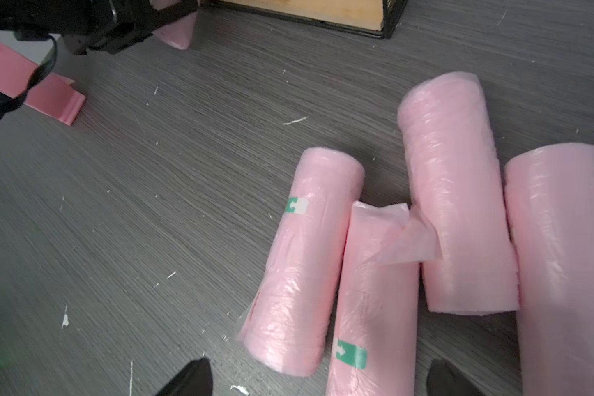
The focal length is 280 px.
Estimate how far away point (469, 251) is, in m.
0.149
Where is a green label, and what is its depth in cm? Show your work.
Location: (351, 354)
Edges: (337, 350), (366, 360)
Span in the image = sqrt((366 - 337)^2 + (360 - 350)^2) = 31 px
Actual span: about 1.7 cm
Depth = focal length * actual span / span in the image = 280 * 1.7 / 31 = 15.4 cm
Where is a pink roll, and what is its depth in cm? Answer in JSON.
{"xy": [589, 376], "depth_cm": 12.4}
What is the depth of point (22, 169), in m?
0.361
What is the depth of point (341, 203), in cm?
17.9
